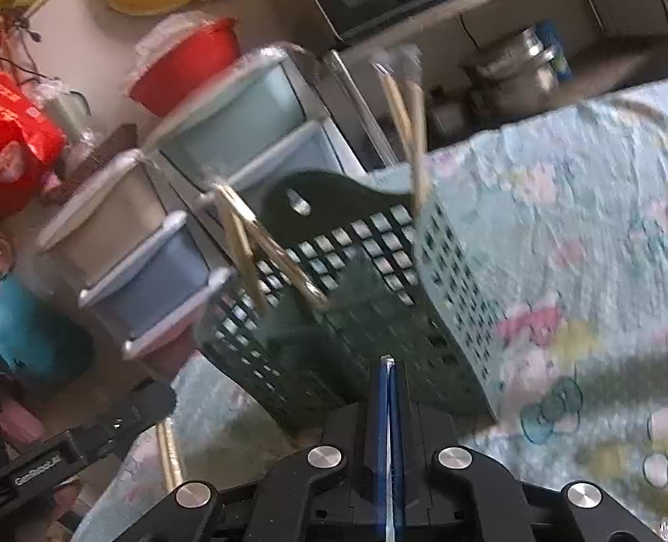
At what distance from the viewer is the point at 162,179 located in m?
0.822

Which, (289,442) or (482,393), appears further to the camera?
(289,442)

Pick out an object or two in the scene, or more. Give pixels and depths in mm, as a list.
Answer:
- holder (390, 315): 198 mm

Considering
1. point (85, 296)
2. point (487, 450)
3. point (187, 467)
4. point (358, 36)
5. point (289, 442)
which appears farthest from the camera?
point (85, 296)

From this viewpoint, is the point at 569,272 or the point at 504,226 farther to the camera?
the point at 504,226

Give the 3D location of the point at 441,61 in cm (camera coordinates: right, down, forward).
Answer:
(31.3, -64.4, 112.7)

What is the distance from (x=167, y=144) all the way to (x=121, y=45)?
1.566 ft

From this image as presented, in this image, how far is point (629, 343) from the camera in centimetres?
18.7

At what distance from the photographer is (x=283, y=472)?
7.5 centimetres

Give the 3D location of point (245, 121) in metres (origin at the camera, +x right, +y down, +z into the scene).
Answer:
(-0.179, -0.292, 0.773)

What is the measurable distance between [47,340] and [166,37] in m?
0.867

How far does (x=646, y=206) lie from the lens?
0.874ft

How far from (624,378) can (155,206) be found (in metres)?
0.872

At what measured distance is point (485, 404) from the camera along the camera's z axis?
8.67 inches

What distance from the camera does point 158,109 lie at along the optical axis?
31.77 inches

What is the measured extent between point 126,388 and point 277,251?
1.175 m

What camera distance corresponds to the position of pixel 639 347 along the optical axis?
180 mm

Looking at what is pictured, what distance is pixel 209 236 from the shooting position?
89.8 cm
